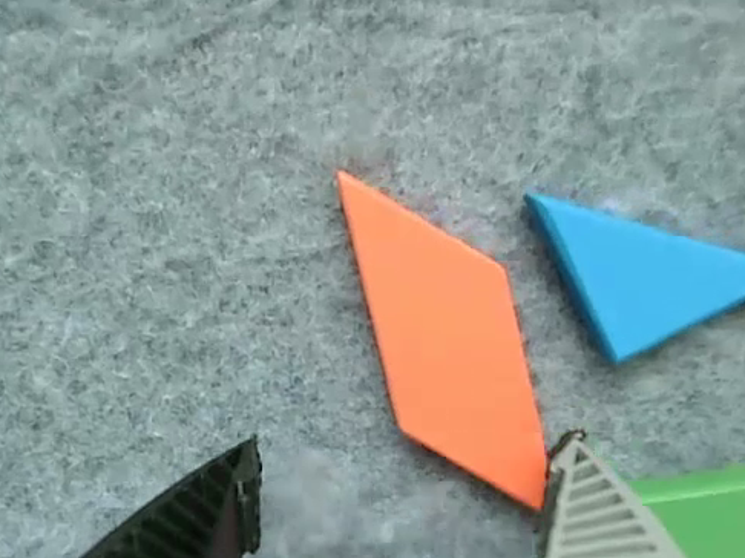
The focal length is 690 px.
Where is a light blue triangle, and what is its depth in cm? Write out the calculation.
Pixel: (644, 273)
Endpoints: (621, 361), (659, 230)
Size in pixels = sqrt((659 - 621)**2 + (361 - 230)**2) = 136 px
Real size ~ 2.3 cm
Depth = focal length * real size / size in pixels = 690 * 2.3 / 136 = 11.7 cm
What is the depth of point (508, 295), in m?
0.123
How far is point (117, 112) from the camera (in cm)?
13.5
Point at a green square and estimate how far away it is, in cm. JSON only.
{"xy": [713, 528], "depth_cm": 12.4}
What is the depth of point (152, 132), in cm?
13.5
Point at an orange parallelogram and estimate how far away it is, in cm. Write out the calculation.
Pixel: (445, 336)
Endpoints: (379, 355), (519, 320)
Size in pixels = sqrt((519 - 379)**2 + (355 - 320)**2) = 144 px
Real size ~ 2.5 cm
Depth = focal length * real size / size in pixels = 690 * 2.5 / 144 = 12.0 cm
